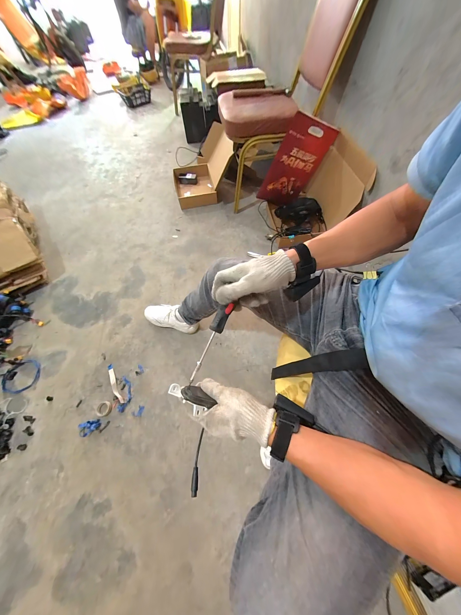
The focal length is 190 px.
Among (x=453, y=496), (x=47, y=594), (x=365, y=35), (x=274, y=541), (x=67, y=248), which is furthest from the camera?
(x=67, y=248)

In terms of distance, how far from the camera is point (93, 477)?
0.66m

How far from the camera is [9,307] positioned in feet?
3.06

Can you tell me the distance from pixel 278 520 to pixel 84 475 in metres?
0.75

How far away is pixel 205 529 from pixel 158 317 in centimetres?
73.8

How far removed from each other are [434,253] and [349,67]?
1235 mm

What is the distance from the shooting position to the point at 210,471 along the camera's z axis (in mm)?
664

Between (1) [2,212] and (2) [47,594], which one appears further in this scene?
(1) [2,212]

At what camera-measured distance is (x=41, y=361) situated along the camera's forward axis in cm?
86.1

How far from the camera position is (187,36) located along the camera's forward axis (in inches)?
66.31

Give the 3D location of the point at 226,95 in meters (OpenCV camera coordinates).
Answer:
(-0.021, -1.094, 1.003)

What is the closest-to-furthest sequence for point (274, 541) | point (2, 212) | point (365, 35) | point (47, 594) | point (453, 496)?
point (453, 496) < point (274, 541) < point (47, 594) < point (365, 35) < point (2, 212)

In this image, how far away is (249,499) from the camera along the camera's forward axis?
650 millimetres

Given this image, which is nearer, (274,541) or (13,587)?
(274,541)

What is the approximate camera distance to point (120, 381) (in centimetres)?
81.4

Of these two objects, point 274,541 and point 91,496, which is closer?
point 274,541

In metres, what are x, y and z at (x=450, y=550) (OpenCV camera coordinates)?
(0.203, 0.225, 0.180)

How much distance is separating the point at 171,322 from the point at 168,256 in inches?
19.07

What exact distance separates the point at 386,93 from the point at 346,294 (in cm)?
86.4

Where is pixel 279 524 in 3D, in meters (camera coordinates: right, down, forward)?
(0.066, 0.291, 0.261)

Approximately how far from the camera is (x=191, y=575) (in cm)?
55.4

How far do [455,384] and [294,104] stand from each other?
1.55m

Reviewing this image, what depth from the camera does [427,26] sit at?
564 millimetres
